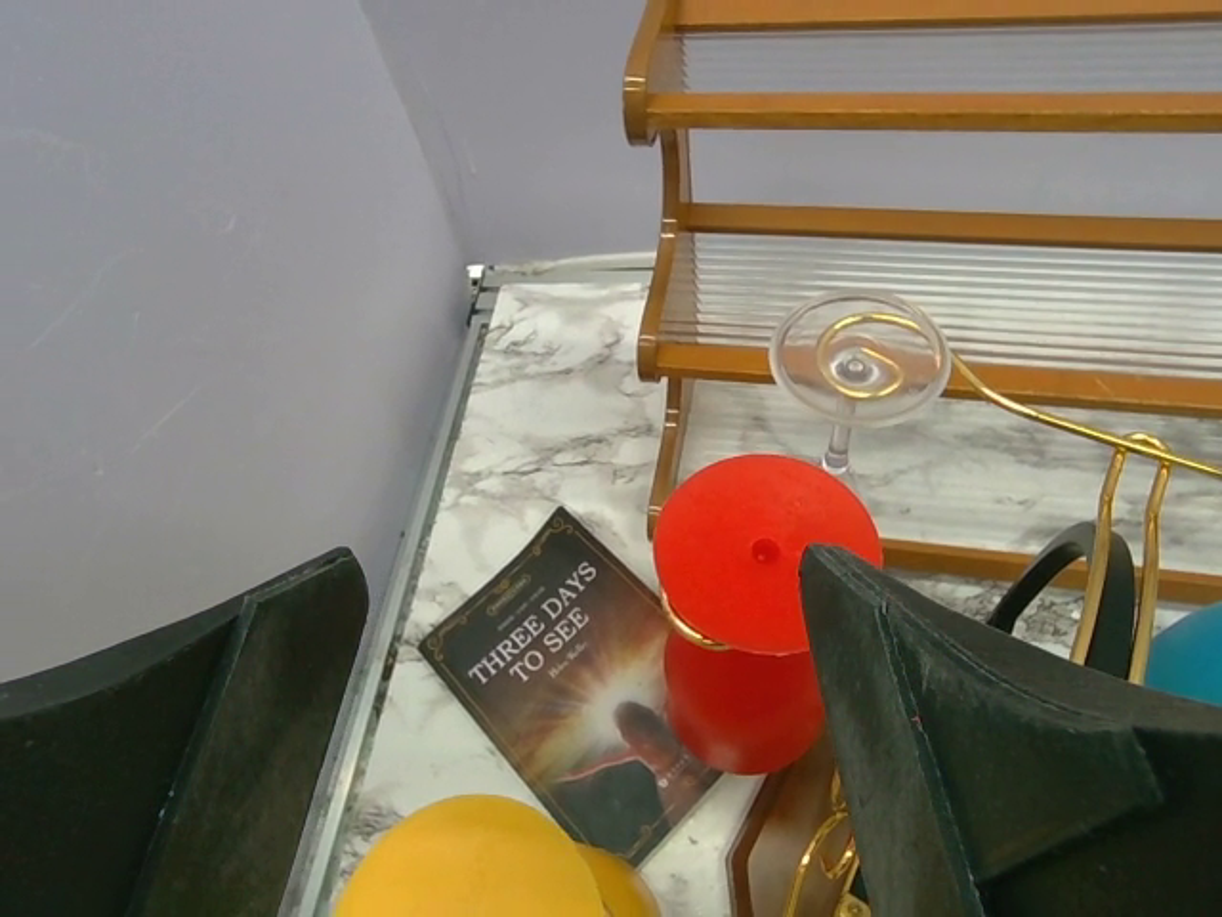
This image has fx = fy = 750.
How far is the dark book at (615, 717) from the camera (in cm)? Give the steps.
Actual size: about 20.4 cm
Endpoints: (487, 586), (696, 801)
Size in the image = sqrt((696 - 487)^2 + (801 - 586)^2) = 300 px
Depth = focal length * actual size / size in the image = 750 * 20.4 / 300 = 51.0 cm
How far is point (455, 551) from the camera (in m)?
0.573
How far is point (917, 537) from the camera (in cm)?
52.9
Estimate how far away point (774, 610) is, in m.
0.239
